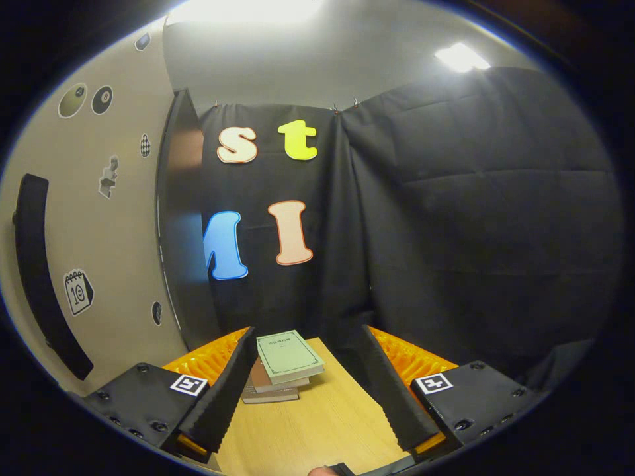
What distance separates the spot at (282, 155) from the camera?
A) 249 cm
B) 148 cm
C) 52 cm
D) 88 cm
D)
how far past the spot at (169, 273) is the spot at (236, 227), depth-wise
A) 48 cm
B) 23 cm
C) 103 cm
A)
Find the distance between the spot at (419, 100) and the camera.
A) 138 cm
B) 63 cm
B)
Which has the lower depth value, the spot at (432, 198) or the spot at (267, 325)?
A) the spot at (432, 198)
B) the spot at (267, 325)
A)
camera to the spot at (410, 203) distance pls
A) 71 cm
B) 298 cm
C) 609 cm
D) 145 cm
A)
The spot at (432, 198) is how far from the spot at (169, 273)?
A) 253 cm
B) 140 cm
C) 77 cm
C)
